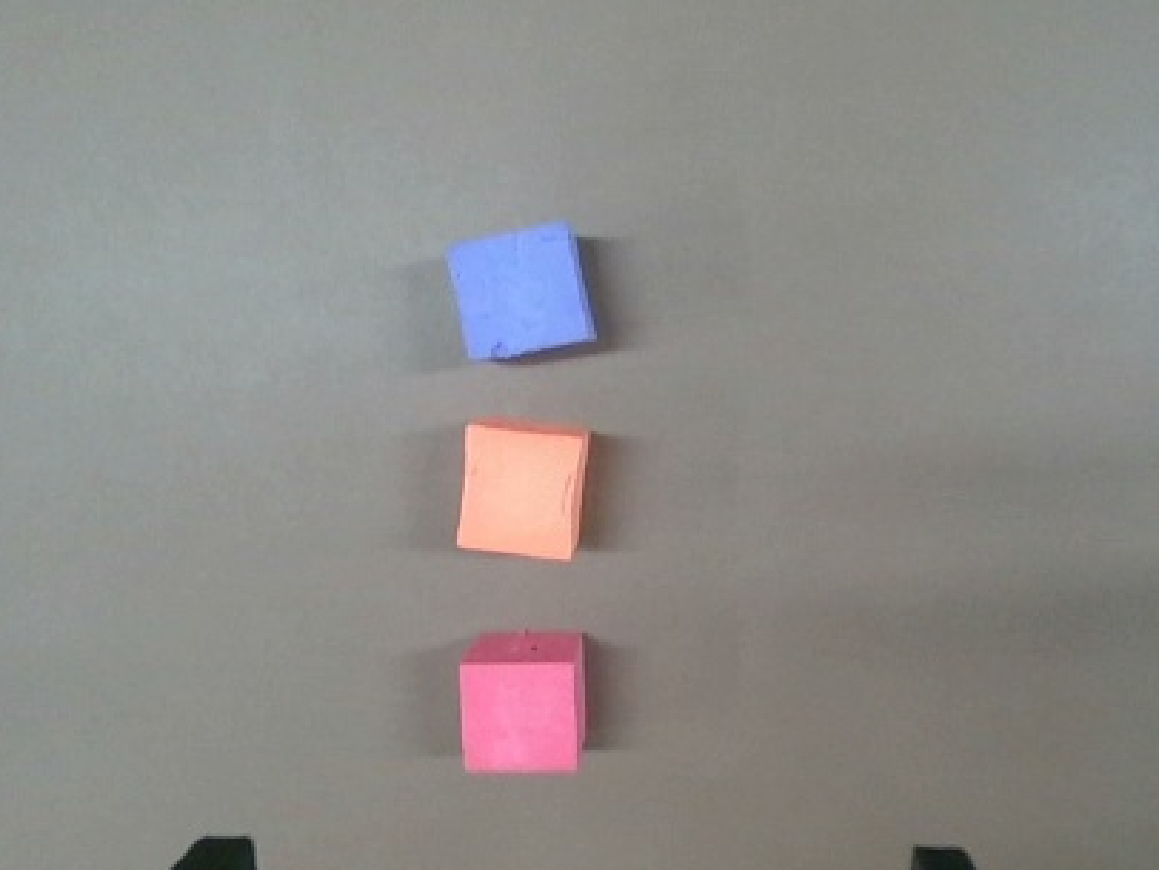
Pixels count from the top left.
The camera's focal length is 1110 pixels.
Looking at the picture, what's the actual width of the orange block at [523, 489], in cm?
Looks like 6.1 cm.
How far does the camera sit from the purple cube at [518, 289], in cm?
Its depth is about 54.6 cm.
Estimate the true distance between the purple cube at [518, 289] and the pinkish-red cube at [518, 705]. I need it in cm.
Looks like 21.3 cm.
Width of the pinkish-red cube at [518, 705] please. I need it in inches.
My estimate is 2.6 in.
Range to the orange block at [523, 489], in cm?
About 56.1 cm.
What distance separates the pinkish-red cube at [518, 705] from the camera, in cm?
That's 57.4 cm.
